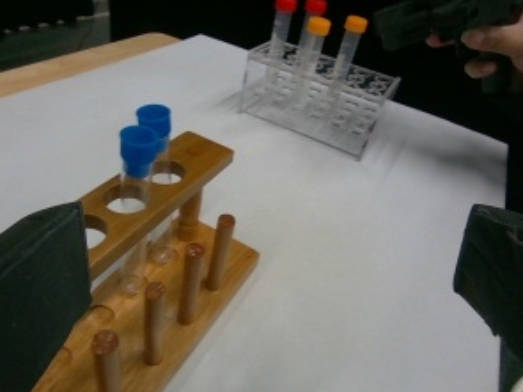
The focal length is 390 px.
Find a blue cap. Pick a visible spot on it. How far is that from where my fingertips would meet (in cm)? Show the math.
Where the fingertips would meet: pixel (268, 230), depth ≈ 11.4 cm
Blue cap: pixel (140, 141), depth ≈ 17.1 cm
Forward = object depth - fingertip depth = 17.1 - 11.4 = 5.7 cm
Right of the fingertips ≈ -5.2 cm
Down from the fingertips ≈ -3.6 cm
Straight-line distance = sqrt(forward^2 + right^2 + down^2) = sqrt(5.7^2 + (-5.2)^2 + (-3.6)^2) = 8.5 cm
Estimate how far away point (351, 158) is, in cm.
41.8
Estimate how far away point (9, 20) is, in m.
2.06
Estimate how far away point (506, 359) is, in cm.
25.0
